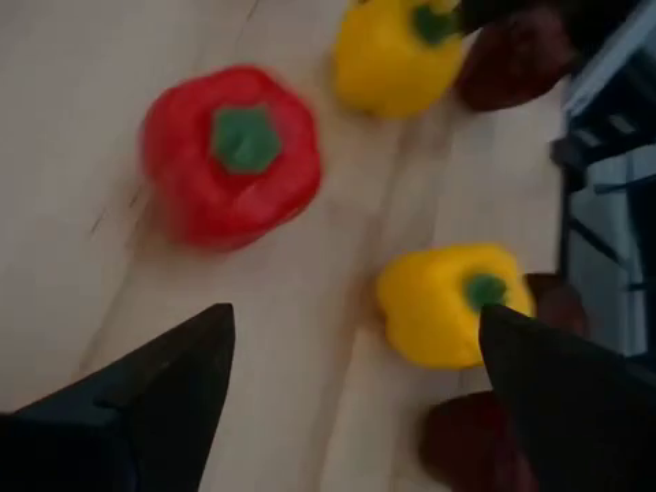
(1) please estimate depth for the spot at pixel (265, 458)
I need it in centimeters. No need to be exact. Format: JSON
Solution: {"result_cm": 23}
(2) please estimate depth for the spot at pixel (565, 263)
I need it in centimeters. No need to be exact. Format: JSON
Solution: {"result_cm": 41}
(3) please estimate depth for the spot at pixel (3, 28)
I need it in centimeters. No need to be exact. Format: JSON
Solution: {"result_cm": 21}
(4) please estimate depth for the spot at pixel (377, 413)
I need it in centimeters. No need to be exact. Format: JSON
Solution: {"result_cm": 27}
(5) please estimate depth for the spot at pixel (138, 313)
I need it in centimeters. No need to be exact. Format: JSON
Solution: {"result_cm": 21}
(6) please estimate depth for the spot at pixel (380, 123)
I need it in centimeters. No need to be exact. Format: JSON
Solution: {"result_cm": 33}
